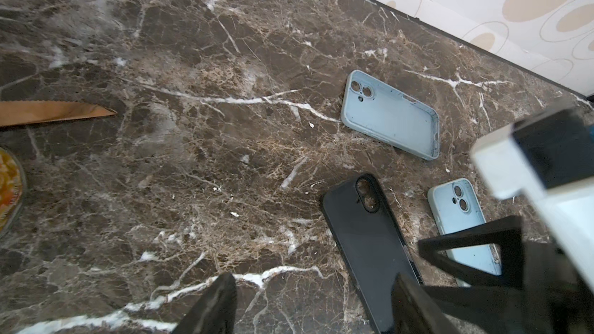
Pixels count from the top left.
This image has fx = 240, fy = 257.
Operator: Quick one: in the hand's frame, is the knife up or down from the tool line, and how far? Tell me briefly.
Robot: Estimate: 3 cm up.
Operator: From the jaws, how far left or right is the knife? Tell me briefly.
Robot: Best guess: 21 cm left.
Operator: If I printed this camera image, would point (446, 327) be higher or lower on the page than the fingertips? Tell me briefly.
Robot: In the camera image, point (446, 327) appears lower than the fingertips.
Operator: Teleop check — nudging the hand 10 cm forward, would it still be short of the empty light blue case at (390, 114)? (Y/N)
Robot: Y
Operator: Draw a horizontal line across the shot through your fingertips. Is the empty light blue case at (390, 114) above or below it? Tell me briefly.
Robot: In the shot, the empty light blue case at (390, 114) is above the fingertips.
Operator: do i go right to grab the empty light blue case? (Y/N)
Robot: Y
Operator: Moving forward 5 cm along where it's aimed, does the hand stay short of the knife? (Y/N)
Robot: Y
